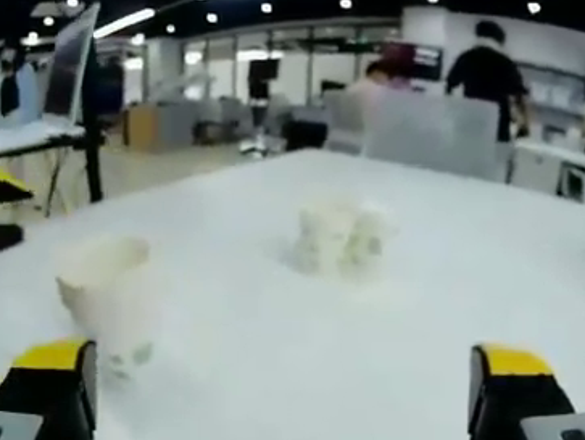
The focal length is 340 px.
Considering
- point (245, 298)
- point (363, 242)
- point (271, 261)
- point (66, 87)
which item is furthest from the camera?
point (66, 87)

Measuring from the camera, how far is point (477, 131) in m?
0.97

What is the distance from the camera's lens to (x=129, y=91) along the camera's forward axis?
532.4 centimetres

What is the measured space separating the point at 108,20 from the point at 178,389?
6.48 m

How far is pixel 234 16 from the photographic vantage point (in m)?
5.07

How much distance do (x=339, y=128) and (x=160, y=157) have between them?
3.19 meters

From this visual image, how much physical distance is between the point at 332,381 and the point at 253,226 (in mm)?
337

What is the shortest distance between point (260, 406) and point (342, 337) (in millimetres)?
112

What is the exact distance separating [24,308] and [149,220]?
0.29m

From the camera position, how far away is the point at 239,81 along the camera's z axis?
538.0 centimetres

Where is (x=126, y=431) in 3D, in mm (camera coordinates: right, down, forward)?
(-112, 150, 184)

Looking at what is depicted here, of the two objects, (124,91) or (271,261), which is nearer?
(271,261)

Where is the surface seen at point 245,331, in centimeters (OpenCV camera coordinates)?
(-4.3, 10.6, 31.0)

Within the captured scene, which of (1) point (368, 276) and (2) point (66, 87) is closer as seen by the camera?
(1) point (368, 276)

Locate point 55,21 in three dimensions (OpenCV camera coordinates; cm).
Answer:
(-423.9, -349.4, 423.2)

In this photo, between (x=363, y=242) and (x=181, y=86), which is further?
(x=181, y=86)

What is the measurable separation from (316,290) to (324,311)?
0.04 meters

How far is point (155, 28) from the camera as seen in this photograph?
503.5 cm

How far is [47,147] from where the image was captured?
1.573 feet

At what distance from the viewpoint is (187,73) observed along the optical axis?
215.46 inches

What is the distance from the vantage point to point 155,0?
14.610ft

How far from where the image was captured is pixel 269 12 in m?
5.03

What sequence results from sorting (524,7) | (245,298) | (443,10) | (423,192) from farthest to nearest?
(443,10) > (524,7) > (423,192) > (245,298)
